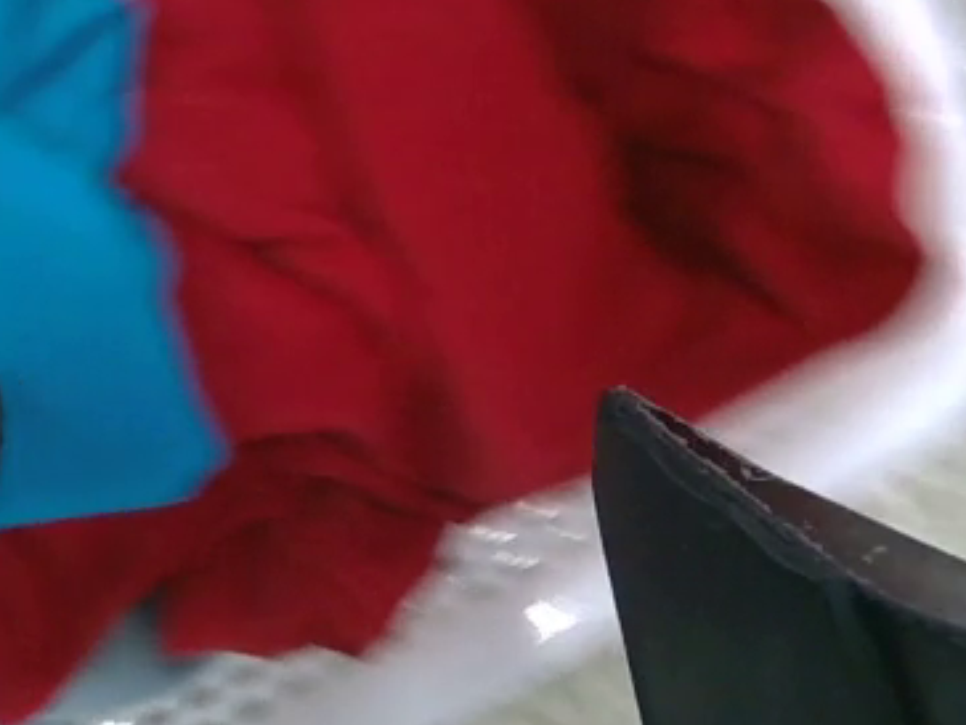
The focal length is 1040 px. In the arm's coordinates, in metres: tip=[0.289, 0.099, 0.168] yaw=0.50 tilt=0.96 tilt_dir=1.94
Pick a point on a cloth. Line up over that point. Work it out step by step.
Cloth: at (486, 160)
Where the gripper would land: (252, 392)
Error right in the image ≈ 0.052 m
Error up in the image ≈ 0.050 m
Image right, in the arm's axes = (cos(yaw), sin(yaw)) = (cos(0.50), sin(0.50)) = (0.878, 0.479)
Image up, in the arm's axes = (-sin(yaw), cos(yaw)) = (-0.479, 0.878)
Move = error right × image right + error up × image up = 0.052 × (0.878, 0.479) + 0.050 × (-0.479, 0.878) = (0.022, 0.069) m
New position = tip + move = (0.289, 0.099) + (0.022, 0.069) = (0.311, 0.168) m
Length of the move = √(0.022² + 0.069²) = 0.072 m
Lined up already (within 0.02 m)? 0.072 ≥ 0.02, so no
